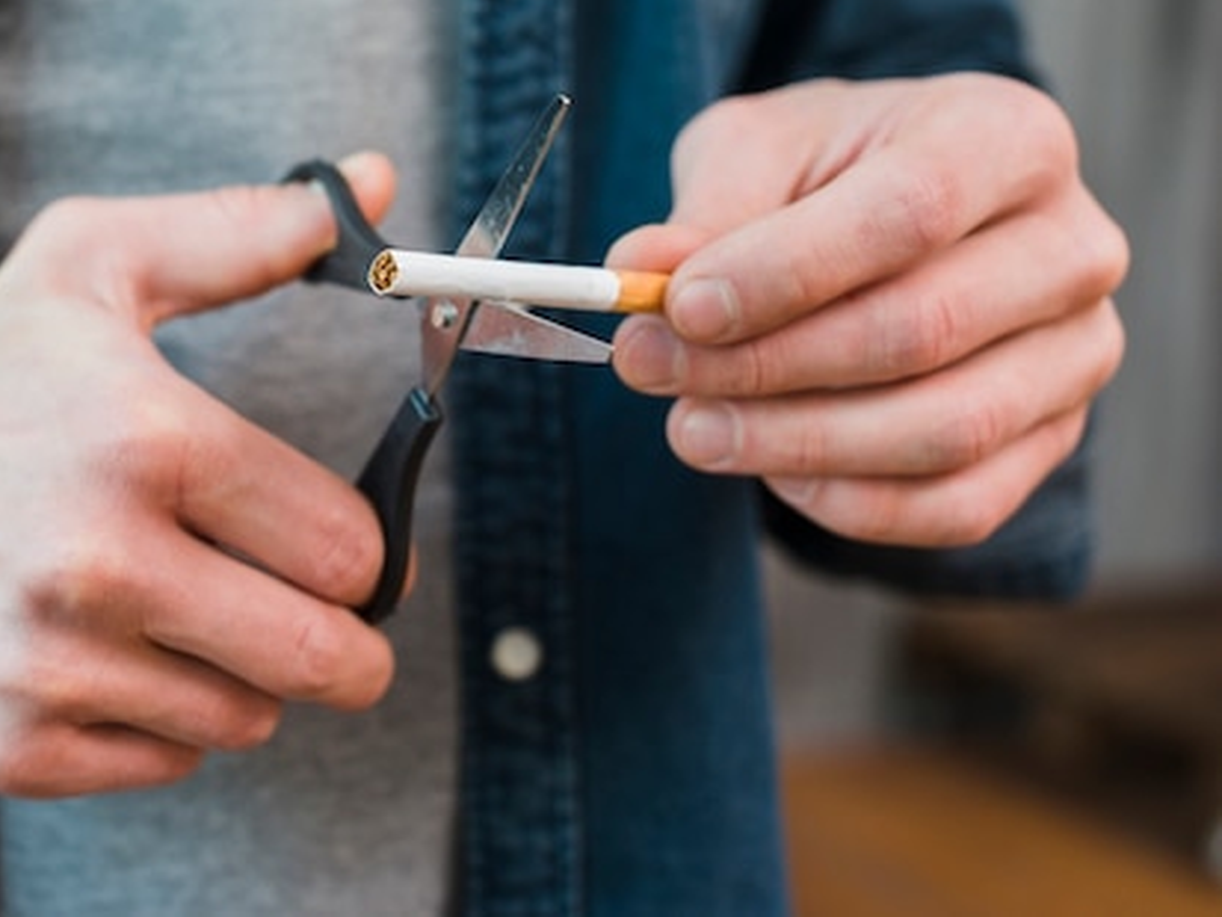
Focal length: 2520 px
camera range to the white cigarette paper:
23.4 inches
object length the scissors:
5.6 inches
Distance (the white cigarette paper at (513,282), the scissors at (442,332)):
2.5 inches
